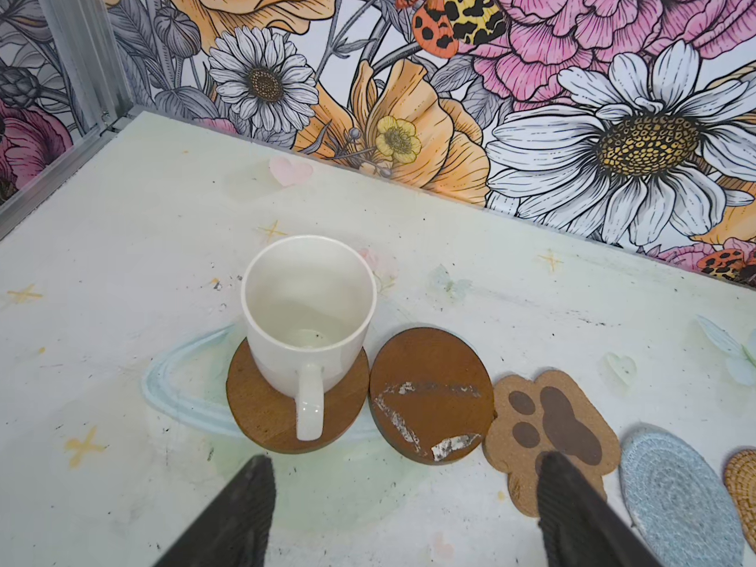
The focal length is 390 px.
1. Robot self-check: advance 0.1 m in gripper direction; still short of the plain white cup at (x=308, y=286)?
Yes.
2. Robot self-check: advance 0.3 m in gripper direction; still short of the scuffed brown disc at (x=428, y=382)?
No.
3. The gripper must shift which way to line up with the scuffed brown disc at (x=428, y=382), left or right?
right
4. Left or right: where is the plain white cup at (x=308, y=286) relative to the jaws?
left
